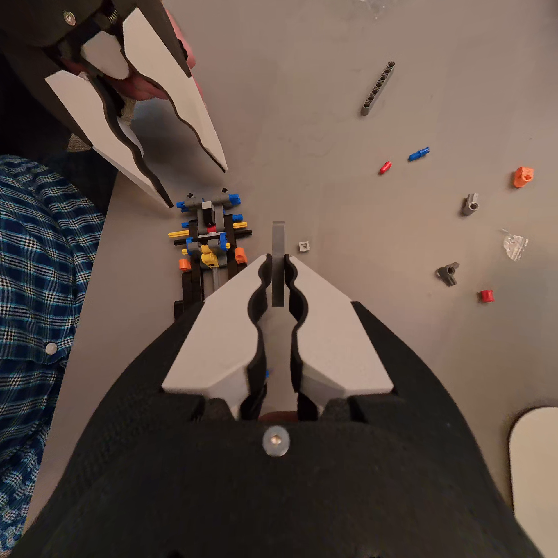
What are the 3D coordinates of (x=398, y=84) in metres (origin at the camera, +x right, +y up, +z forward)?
(0.113, 0.184, 0.222)

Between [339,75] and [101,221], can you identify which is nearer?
[339,75]

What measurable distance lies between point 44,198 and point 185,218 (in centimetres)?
16.3

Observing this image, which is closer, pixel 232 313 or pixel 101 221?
pixel 232 313

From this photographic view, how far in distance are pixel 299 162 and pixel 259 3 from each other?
21.5cm

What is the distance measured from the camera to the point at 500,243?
182 mm

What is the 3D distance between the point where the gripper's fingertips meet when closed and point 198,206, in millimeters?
106

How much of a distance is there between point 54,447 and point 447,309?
0.340m

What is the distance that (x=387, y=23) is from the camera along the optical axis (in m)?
0.238

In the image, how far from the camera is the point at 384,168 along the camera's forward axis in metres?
0.202

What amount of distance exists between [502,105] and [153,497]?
33.0 cm

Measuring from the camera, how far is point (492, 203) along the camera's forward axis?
0.189 m

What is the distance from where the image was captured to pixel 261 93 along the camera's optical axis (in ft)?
0.797

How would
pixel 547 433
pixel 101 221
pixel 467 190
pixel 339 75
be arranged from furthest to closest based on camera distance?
pixel 101 221 > pixel 339 75 > pixel 467 190 > pixel 547 433

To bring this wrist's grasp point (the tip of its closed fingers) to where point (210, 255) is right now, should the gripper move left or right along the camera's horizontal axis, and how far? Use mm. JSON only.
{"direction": "left", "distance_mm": 55}

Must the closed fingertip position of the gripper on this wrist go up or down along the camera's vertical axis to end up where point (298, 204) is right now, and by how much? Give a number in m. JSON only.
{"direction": "up", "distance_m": 0.053}

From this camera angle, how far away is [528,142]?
0.194m

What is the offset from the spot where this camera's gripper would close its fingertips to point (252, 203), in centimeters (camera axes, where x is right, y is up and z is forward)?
(-2.5, 5.6, 6.7)

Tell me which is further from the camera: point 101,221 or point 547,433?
point 101,221

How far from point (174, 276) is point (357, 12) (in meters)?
0.331

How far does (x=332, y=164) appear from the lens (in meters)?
0.216

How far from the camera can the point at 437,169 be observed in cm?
20.1

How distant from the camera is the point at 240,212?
21.9 cm

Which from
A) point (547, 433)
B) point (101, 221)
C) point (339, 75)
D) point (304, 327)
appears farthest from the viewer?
point (101, 221)

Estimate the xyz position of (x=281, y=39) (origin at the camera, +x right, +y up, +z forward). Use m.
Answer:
(0.002, 0.258, 0.253)

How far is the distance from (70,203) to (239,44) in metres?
0.254

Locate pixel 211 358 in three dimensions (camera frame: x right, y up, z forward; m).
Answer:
(-0.021, -0.024, 0.071)
